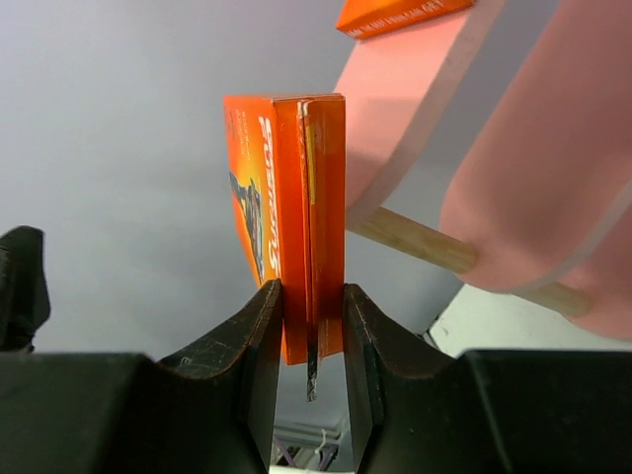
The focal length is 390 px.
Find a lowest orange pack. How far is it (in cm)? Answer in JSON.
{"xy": [286, 140], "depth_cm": 11.2}
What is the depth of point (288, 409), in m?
0.768
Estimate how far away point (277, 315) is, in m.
0.124
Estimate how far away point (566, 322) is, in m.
0.462
